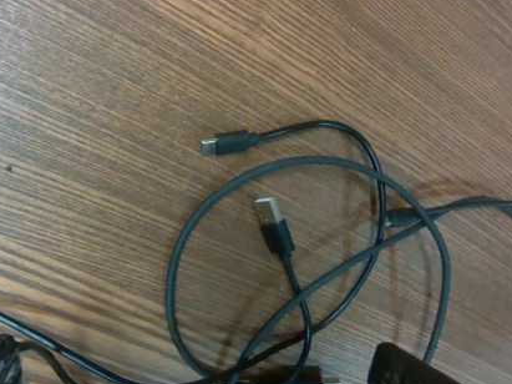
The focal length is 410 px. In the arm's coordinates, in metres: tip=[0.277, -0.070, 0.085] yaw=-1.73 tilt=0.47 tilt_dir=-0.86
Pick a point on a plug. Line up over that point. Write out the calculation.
Plug: pixel (233, 141)
Spot straight below the gripper: (131, 268)
Offset right in the image ≈ 0.048 m
Offset up in the image ≈ 0.059 m
Image right, in the arm's axes = (cos(yaw), sin(yaw)) = (cos(-1.73), sin(-1.73)) = (-0.159, -0.987)
Image up, in the arm's axes = (-sin(yaw), cos(yaw)) = (0.987, -0.159)
Move = offset right × image right + offset up × image up = 0.048 × (-0.159, -0.987) + 0.059 × (0.987, -0.159) = (0.051, -0.057) m
Goal = tip + move = (0.277, -0.070) + (0.051, -0.057) = (0.328, -0.127) m
Distance to move = √(0.051² + (-0.057)²) = 0.076 m
Already lined up (within 0.02 m)? 0.076 ≥ 0.02, so no
